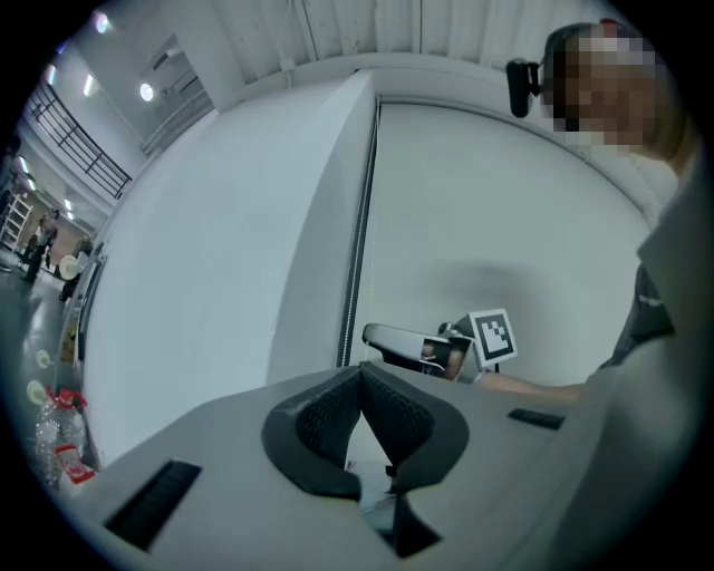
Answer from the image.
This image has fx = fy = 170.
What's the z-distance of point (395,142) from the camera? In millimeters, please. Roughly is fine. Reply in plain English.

I'd say 508 mm.

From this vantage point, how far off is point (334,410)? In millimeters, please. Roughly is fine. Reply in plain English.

Roughly 73 mm.

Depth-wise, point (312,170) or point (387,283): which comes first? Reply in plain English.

Point (312,170) is the nearer one.

